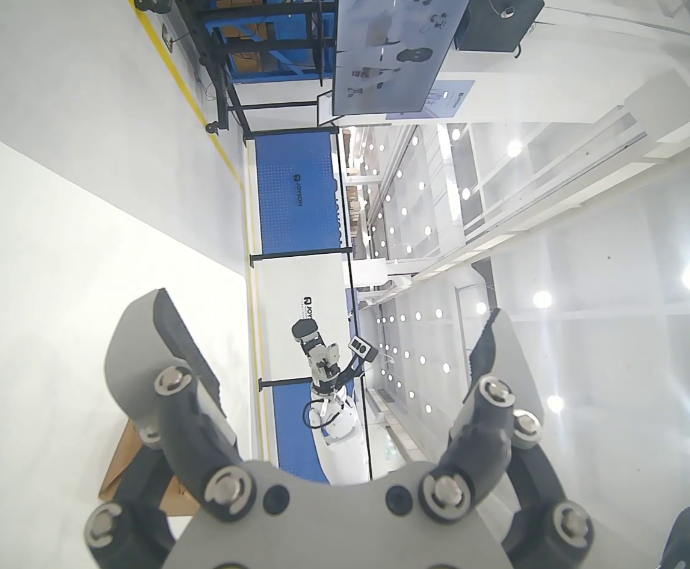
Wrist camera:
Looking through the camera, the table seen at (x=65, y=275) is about 22.9cm away.
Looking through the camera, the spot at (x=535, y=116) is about 342.4cm away.
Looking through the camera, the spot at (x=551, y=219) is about 439.2cm away.
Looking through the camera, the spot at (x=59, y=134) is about 88.4cm away.
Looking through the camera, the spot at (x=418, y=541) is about 4.7cm away.
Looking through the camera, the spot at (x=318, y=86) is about 283.2cm away.
